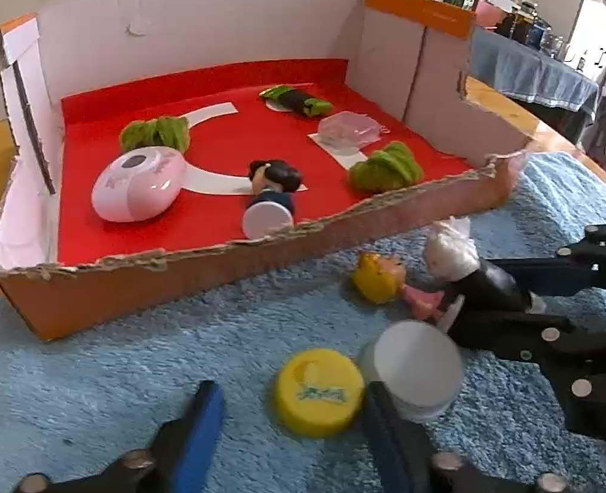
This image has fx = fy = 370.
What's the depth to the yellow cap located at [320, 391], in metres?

0.117 m

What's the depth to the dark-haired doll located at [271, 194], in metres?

0.166 m

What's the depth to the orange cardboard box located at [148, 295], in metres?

0.132 m

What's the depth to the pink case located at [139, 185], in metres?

0.163 m

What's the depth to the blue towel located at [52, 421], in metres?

0.103 m

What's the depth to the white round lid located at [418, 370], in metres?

0.127 m

